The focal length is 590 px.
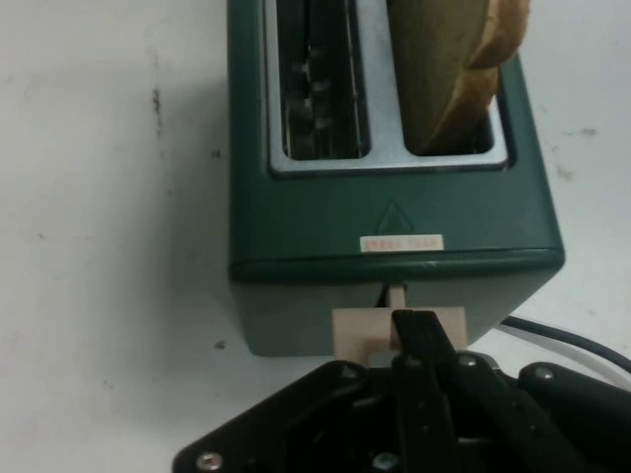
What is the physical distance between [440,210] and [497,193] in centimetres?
2.4

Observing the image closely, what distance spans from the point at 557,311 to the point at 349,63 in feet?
0.72

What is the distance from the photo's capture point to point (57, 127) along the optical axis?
420 mm

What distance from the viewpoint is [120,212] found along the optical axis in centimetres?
39.7

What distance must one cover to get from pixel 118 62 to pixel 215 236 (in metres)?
0.16

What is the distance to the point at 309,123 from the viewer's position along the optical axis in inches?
11.57

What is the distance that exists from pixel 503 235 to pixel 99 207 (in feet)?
0.91

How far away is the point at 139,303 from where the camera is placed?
37.4 centimetres

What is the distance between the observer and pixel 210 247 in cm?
39.0

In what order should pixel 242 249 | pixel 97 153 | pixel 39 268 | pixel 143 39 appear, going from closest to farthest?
pixel 242 249, pixel 39 268, pixel 97 153, pixel 143 39

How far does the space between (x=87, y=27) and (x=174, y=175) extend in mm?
145

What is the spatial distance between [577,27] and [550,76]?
0.178 ft

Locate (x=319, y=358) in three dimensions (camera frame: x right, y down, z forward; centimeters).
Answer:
(0.2, 7.5, 36.3)

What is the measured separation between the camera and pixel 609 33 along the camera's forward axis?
18.34 inches

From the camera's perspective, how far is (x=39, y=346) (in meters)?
0.36

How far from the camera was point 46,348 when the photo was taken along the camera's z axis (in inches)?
14.23

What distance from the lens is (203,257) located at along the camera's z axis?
0.39 meters

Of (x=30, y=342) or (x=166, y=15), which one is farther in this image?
(x=166, y=15)

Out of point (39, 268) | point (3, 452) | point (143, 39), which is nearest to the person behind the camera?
point (3, 452)

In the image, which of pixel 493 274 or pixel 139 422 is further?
pixel 139 422

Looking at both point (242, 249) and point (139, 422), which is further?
point (139, 422)

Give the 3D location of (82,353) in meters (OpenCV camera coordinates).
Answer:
(-0.140, 0.071, 0.361)

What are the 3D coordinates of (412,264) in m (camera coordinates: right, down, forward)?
(0.035, 0.011, 0.219)
